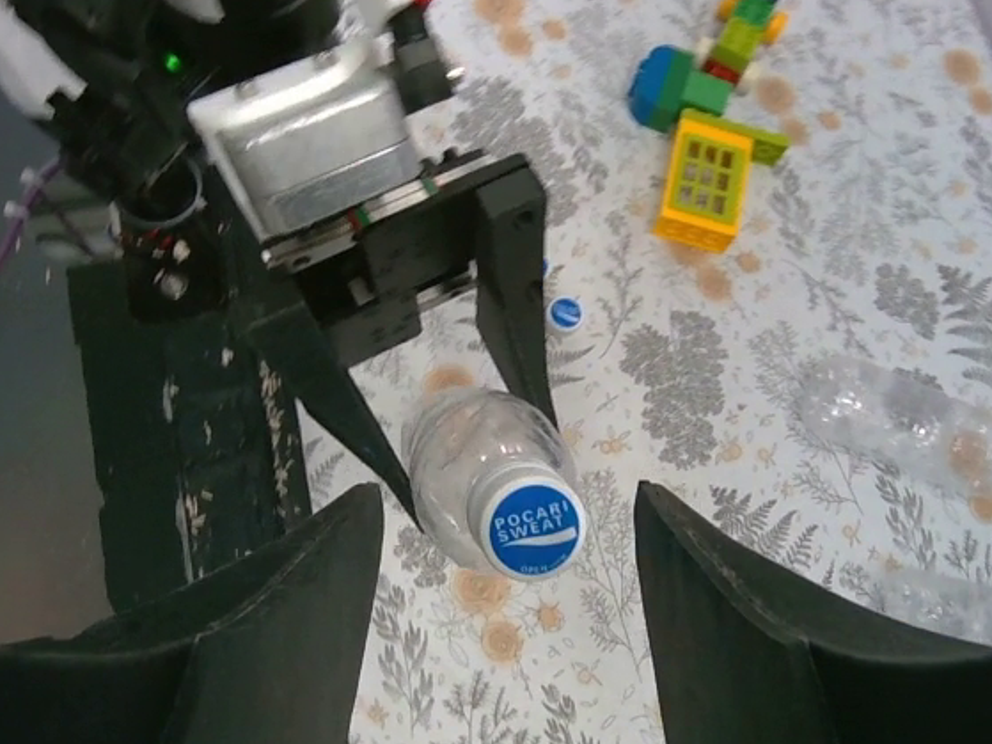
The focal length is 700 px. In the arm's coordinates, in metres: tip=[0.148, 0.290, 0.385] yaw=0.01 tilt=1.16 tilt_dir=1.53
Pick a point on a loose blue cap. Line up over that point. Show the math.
Loose blue cap: pixel (565, 315)
Going straight down, the gripper lands at: (495, 517)
Error right in the image ≈ 0.080 m
Error up in the image ≈ 0.196 m
Image right, in the arm's axes = (cos(yaw), sin(yaw)) = (cos(0.01), sin(0.01)) = (1.000, 0.010)
Image up, in the arm's axes = (-sin(yaw), cos(yaw)) = (-0.010, 1.000)
Move = error right × image right + error up × image up = 0.080 × (1.000, 0.010) + 0.196 × (-0.010, 1.000) = (0.078, 0.197) m
Target = tip + move = (0.148, 0.290) + (0.078, 0.197) = (0.226, 0.487) m
Distance to move = √(0.078² + 0.197²) = 0.212 m
Lined up to begin with (within 0.02 m)? 0.212 ≥ 0.02, so no
